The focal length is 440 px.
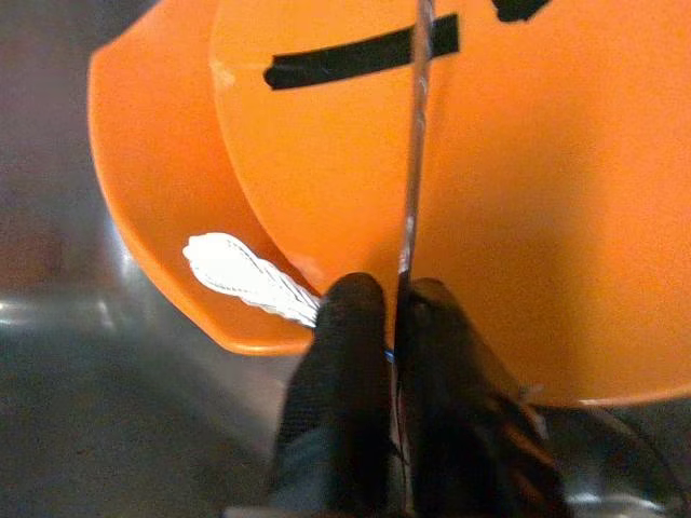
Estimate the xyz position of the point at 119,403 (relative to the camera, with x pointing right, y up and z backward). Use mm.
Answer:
(-114, -70, -215)

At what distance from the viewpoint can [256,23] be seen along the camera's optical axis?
7.18 inches

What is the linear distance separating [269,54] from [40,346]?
18.8cm

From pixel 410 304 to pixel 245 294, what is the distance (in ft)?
0.236

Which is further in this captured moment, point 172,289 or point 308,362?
point 172,289

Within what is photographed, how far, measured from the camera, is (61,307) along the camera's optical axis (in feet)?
0.792

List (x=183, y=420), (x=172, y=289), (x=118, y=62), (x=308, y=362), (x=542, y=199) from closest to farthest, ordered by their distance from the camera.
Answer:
(x=308, y=362) < (x=542, y=199) < (x=172, y=289) < (x=118, y=62) < (x=183, y=420)

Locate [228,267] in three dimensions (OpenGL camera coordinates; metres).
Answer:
(-0.039, -0.002, -0.140)

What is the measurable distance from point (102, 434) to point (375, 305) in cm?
17.6

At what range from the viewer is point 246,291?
0.139 m

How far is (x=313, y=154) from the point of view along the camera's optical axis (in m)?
0.167

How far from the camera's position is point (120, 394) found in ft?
0.720

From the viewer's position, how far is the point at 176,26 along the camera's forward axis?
0.605ft

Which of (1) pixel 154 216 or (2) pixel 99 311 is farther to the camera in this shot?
(2) pixel 99 311

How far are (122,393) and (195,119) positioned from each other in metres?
0.143

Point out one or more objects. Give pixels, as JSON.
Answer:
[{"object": "thin metal utensil", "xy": [415, 140]}]

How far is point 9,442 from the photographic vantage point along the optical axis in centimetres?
17.7

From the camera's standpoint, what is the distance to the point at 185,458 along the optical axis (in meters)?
0.191
